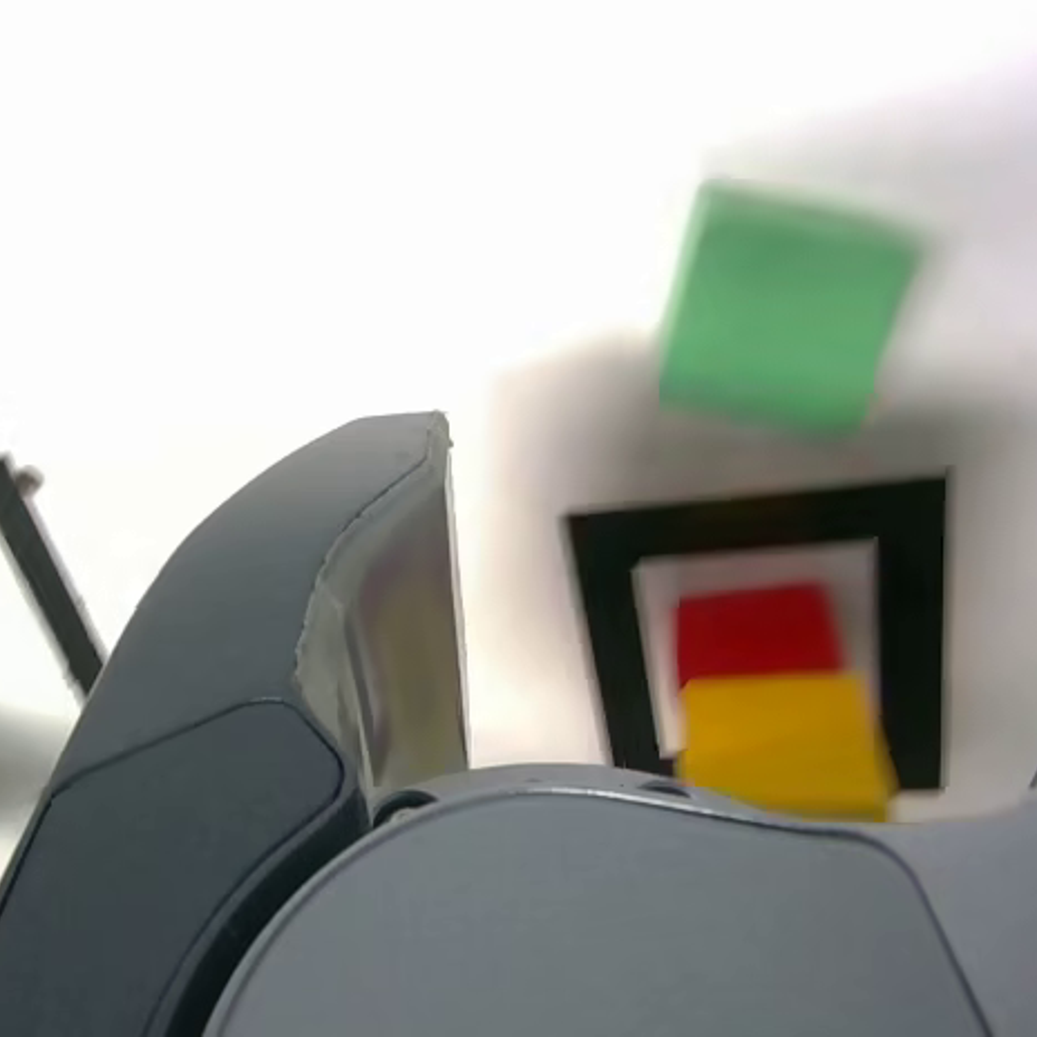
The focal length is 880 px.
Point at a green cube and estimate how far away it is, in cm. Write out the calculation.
Pixel: (790, 307)
Endpoints: (673, 286), (885, 341)
Size in the image = √((885 − 673)² + (341 − 286)²) = 219 px
True size ≈ 4.1 cm
Distance from the camera = focal length × true size / size in the image = 880 × 4.1 / 219 = 16.5 cm
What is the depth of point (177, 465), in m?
0.265
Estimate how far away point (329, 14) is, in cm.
19.7
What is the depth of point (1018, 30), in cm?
17.0
